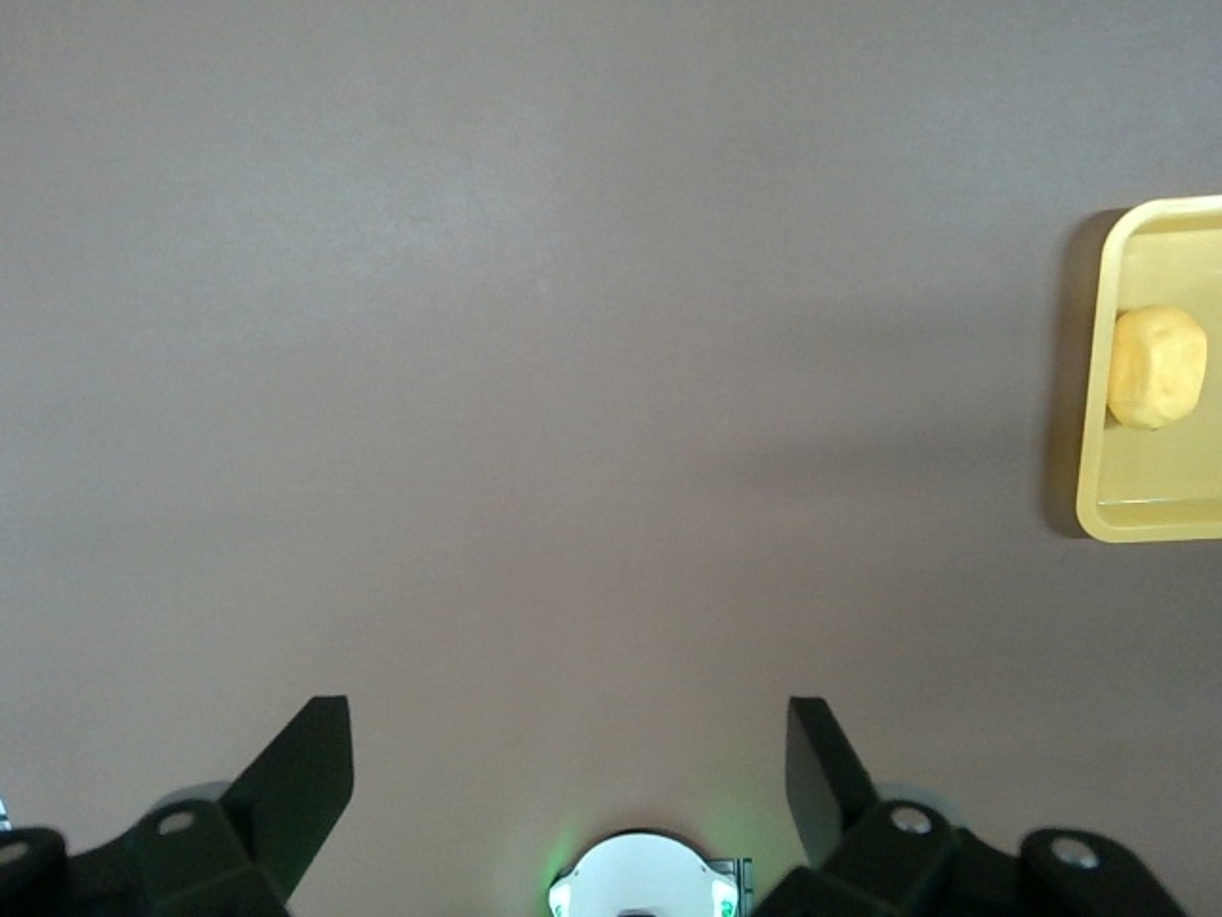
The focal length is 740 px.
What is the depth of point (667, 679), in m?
0.662
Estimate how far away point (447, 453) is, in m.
0.621
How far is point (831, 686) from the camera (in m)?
0.654
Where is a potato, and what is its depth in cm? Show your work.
Position in the image: (1158, 365)
Endpoints: (1151, 428), (1164, 306)
Apparent size = √((1164 − 1151)² + (428 − 306)²) = 123 px
Physical size ≈ 8.9 cm
Depth = focal length × physical size / apparent size = 740 × 8.9 / 123 = 53.5 cm
